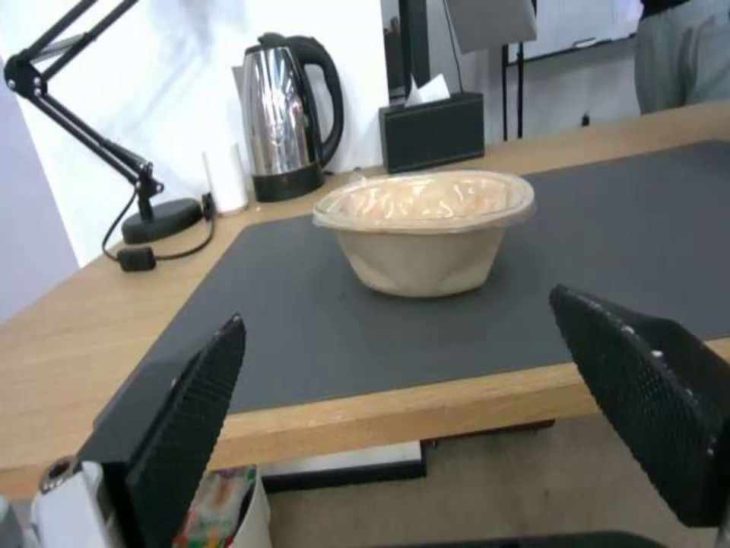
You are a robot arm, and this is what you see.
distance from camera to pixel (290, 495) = 125.8 cm
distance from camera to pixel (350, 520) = 115.5 cm
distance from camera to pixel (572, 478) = 115.7 cm
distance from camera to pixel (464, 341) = 27.0 cm
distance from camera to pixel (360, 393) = 24.1 cm
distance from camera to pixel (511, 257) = 38.1 cm
